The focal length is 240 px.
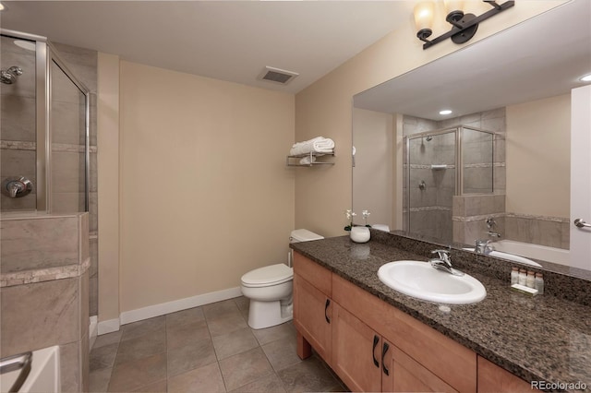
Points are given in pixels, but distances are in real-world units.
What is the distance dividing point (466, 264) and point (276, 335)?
155cm

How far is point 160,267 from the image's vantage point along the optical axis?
235 cm

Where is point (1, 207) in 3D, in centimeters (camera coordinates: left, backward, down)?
(187, -151, 7)

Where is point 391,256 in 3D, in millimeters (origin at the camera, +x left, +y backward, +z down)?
(-619, -1525, 382)

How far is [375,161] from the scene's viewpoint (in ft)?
6.26

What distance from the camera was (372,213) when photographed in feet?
6.37

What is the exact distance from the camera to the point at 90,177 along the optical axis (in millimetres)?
2025

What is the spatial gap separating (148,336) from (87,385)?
599mm

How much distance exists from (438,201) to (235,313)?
2079 mm

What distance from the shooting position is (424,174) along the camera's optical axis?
158 centimetres

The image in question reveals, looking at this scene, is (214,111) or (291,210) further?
(291,210)

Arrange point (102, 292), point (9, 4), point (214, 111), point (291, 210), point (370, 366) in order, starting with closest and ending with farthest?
1. point (370, 366)
2. point (9, 4)
3. point (102, 292)
4. point (214, 111)
5. point (291, 210)

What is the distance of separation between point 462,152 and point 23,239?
93.3 inches

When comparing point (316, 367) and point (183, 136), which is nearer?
point (316, 367)

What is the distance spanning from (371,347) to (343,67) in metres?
2.16

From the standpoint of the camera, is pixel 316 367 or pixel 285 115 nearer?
pixel 316 367

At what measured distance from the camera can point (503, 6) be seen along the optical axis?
113 cm

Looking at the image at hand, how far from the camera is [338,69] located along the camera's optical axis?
224 centimetres

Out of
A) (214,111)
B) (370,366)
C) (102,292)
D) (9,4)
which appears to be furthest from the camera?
(214,111)

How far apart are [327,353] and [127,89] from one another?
8.87 feet

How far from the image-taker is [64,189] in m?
1.73

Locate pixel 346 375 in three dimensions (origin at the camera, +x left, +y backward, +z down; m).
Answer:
(-0.27, -1.26, 0.95)

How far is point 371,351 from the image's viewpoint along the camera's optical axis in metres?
1.10
